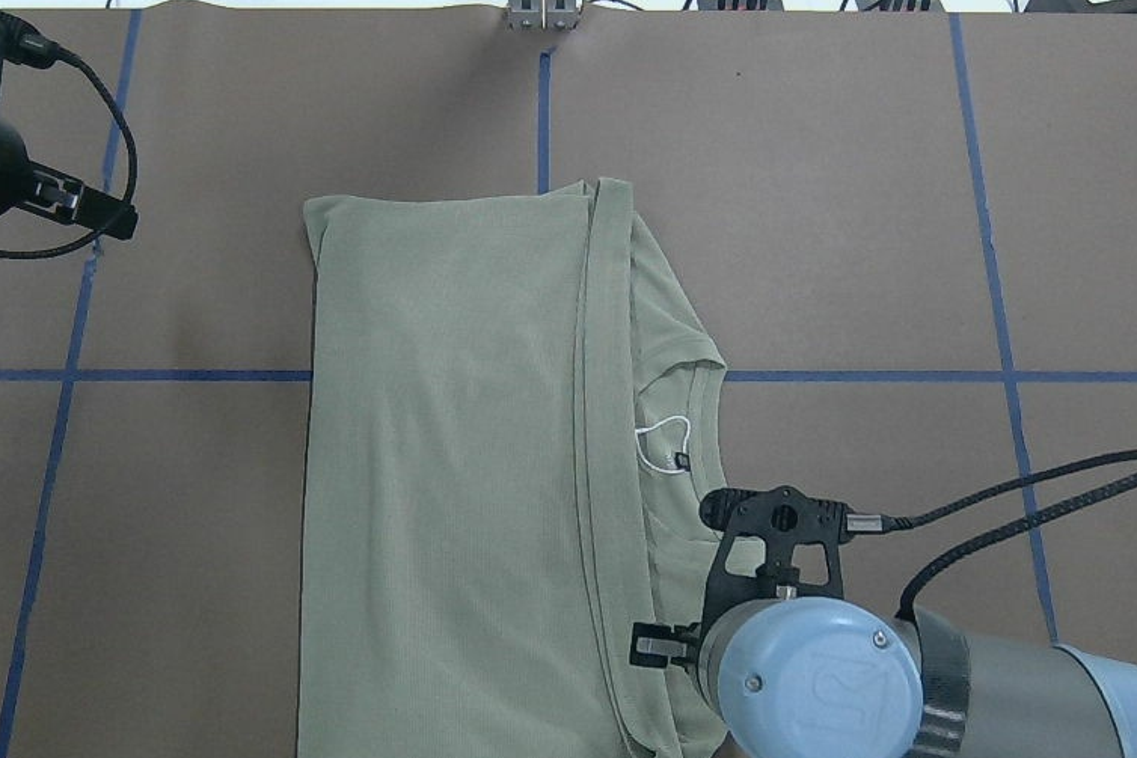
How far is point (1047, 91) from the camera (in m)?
1.017
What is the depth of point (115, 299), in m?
0.924
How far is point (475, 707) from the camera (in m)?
0.773
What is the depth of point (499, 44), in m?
1.024
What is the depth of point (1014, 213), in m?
0.967
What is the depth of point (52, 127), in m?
0.982
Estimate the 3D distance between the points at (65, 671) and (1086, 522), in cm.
81.3
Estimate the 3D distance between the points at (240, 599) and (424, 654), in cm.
16.0
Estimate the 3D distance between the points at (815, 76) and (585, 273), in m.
0.319
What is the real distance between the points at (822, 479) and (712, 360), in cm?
13.8
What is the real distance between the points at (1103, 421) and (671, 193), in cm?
42.5
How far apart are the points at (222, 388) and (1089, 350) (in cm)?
74.4
